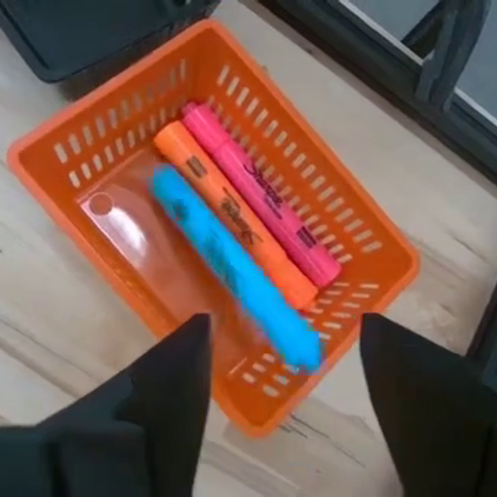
true width of the blue marker near column 235, row 269 (cm) ... 1.8
the blue marker near column 235, row 269 len (cm) ... 12.0
the orange bin near column 76, row 138/the orange marker near column 220, row 207 farther from lens ... orange marker
the pink marker near column 262, row 200 distance to camera (cm) ... 23.7
